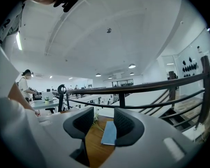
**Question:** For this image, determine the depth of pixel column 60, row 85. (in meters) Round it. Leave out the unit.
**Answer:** 0.73

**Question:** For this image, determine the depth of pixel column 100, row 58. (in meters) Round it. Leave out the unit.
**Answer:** 3.59

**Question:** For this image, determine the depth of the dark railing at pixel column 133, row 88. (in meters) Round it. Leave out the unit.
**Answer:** 0.47

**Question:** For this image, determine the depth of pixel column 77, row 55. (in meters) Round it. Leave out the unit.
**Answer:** 2.97

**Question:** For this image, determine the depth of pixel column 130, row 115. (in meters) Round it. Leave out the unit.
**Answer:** 0.06

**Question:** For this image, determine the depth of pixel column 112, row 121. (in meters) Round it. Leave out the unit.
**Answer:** 0.37

